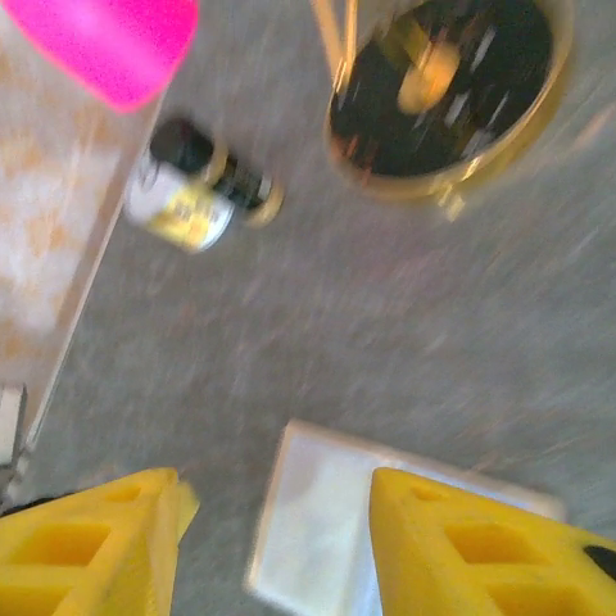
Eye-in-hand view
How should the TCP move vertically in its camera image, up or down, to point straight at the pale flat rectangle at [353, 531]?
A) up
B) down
B)
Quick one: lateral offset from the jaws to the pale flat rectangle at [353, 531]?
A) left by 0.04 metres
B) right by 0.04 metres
B)
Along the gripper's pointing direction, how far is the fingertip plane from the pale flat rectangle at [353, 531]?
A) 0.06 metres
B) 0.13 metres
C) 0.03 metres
B)
